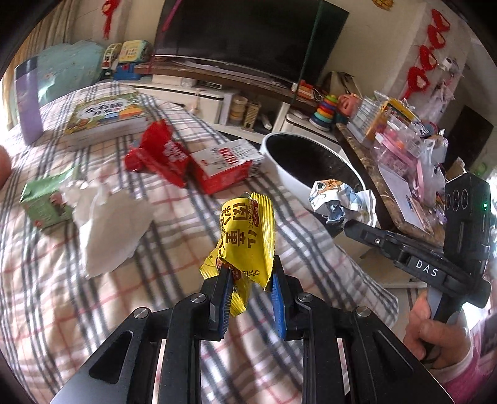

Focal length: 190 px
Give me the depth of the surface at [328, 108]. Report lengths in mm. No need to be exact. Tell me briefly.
The depth at the surface at [328, 108] is 1005 mm.
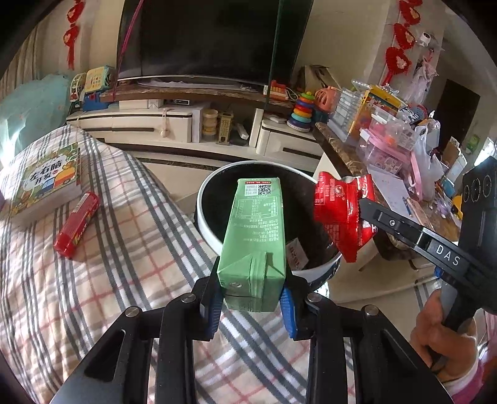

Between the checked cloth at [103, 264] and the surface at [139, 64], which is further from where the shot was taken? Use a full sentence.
Of the surface at [139, 64] and the checked cloth at [103, 264], the more remote from the camera is the surface at [139, 64].
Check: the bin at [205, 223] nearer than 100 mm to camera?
no
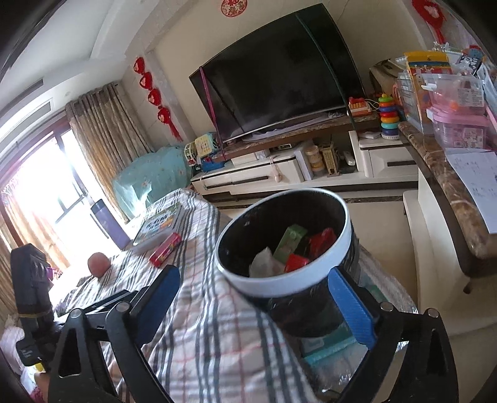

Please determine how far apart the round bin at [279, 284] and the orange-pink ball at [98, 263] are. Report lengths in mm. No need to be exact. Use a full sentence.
The 3D distance between the round bin at [279, 284] and the orange-pink ball at [98, 263] comes to 616 mm.
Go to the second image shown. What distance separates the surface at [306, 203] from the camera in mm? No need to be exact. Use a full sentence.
The z-distance from the camera to the surface at [306, 203] is 325 mm.
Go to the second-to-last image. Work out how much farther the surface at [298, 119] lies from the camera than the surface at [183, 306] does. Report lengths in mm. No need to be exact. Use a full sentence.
The range offset of the surface at [298, 119] beyond the surface at [183, 306] is 929 mm.
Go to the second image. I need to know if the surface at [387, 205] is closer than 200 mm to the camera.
no
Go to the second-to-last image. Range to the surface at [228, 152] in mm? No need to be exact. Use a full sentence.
The estimated depth of the surface at [228, 152] from the camera is 1126 mm.
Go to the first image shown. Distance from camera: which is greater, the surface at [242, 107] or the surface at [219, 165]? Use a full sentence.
Comparing how far the surface at [242, 107] and the surface at [219, 165] are from the camera, the farther is the surface at [242, 107].
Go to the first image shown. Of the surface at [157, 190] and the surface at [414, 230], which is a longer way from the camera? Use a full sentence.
Of the surface at [157, 190] and the surface at [414, 230], the one sitting further away is the surface at [414, 230].
